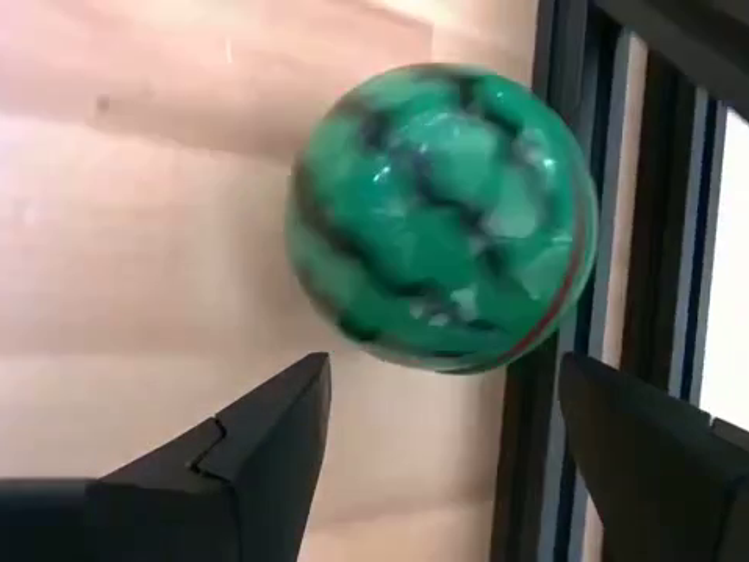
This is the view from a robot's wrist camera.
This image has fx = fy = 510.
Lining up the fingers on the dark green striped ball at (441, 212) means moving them 0.5 centimetres to the left and 3.8 centimetres up.
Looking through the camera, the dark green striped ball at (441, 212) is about 8.4 centimetres away.
